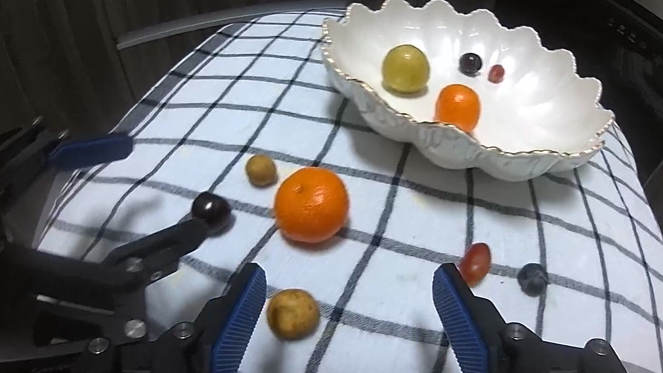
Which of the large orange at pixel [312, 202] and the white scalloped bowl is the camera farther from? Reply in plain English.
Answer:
The white scalloped bowl is farther.
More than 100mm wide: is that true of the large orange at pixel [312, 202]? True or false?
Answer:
false
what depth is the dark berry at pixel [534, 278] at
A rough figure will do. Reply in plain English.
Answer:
169mm from the camera.
